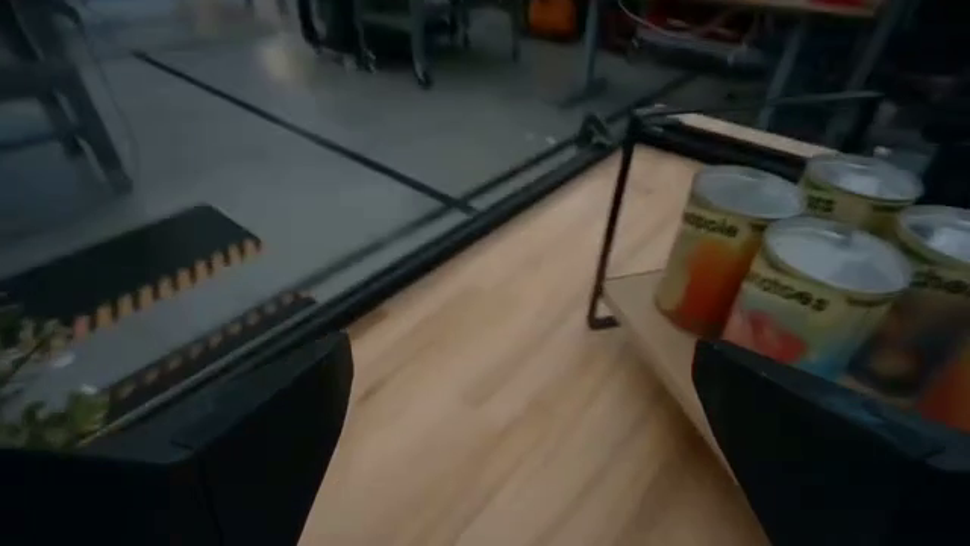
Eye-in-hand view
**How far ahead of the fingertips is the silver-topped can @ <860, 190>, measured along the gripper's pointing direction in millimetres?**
About 212mm.

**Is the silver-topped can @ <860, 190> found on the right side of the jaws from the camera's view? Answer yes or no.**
Yes.

